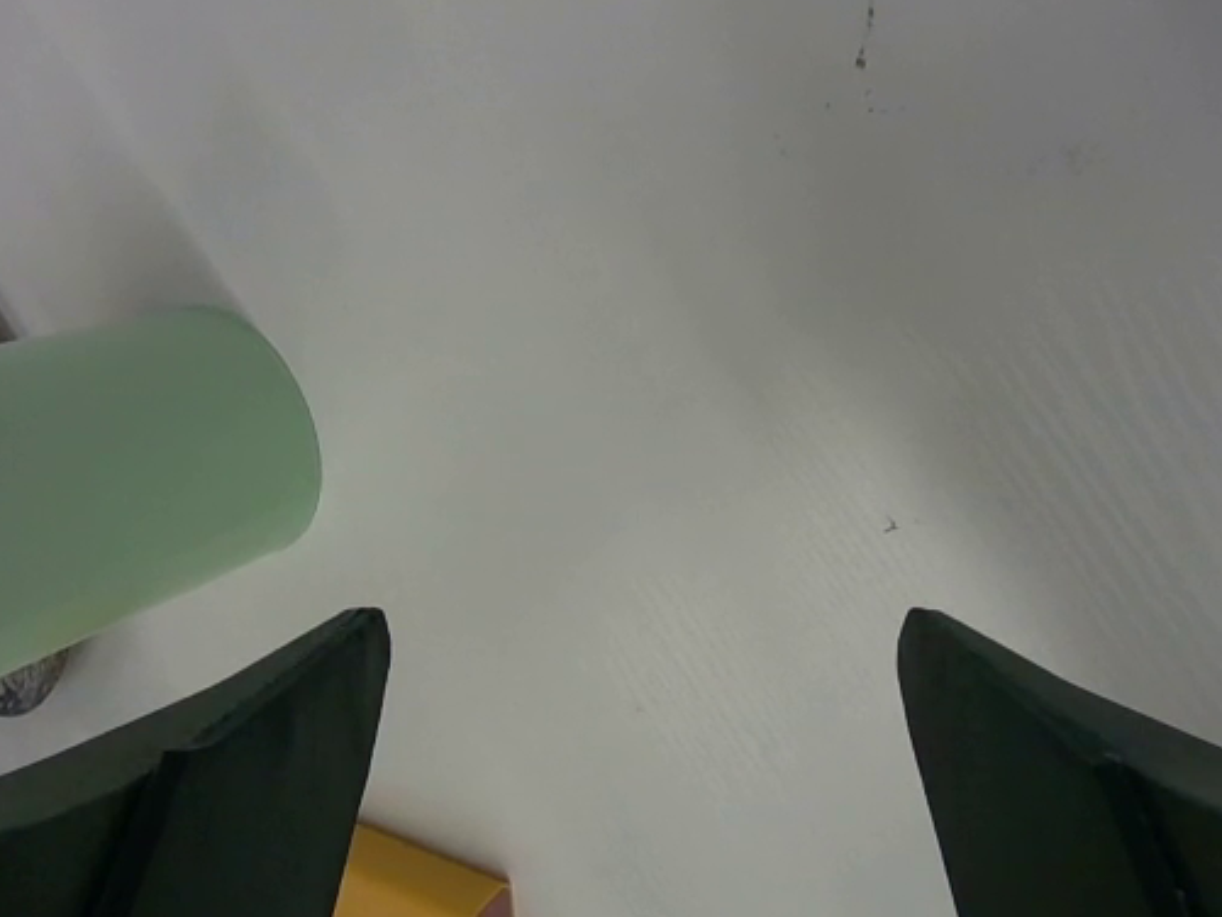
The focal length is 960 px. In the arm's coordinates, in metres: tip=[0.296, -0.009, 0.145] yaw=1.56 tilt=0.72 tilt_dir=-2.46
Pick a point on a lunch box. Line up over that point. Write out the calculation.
Lunch box: pixel (84, 503)
Where the gripper would land: (888, 430)
Offset right in the picture ≈ -0.222 m
Offset up in the picture ≈ -0.028 m
Picture right, in the arm's axes = (cos(yaw), sin(yaw)) = (cos(1.56), sin(1.56)) = (0.011, 1.000)
Picture up, in the arm's axes = (-sin(yaw), cos(yaw)) = (-1.000, 0.011)
Move = offset right · picture right + offset up · picture up = -0.222 · (0.011, 1.000) + (-0.028) · (-1.000, 0.011) = (0.026, -0.222) m
New position = tip + move = (0.296, -0.009) + (0.026, -0.222) = (0.322, -0.231) m
Length of the move = √(0.026² + (-0.222)²) = 0.224 m
Lined up to begin with (within 0.02 m)? 0.224 ≥ 0.02, so no
